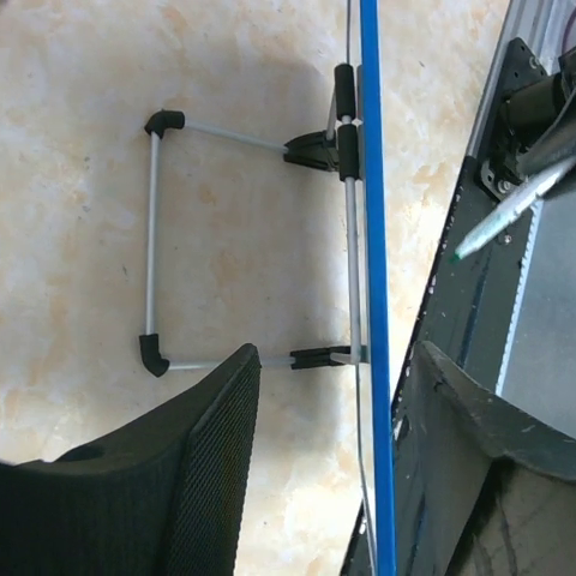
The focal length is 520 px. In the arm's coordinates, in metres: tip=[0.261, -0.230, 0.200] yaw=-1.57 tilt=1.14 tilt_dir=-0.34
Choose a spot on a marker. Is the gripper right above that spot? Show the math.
Marker: pixel (534, 189)
Going straight down, the gripper lands at: (146, 363)
Offset right in the picture ≈ 0.123 m
Offset up in the picture ≈ 0.081 m
Picture right, in the arm's axes = (cos(yaw), sin(yaw)) = (cos(-1.57), sin(-1.57)) = (0.001, -1.000)
Picture up, in the arm's axes = (-sin(yaw), cos(yaw)) = (1.000, 0.001)
Move = offset right · picture right + offset up · picture up = 0.123 · (0.001, -1.000) + 0.081 · (1.000, 0.001) = (0.081, -0.123) m
Target = tip + move = (0.261, -0.230) + (0.081, -0.123) = (0.342, -0.353) m
Length of the move = √(0.081² + (-0.123)²) = 0.147 m
Lined up (within 0.02 m)? 0.147 ≥ 0.02, so no
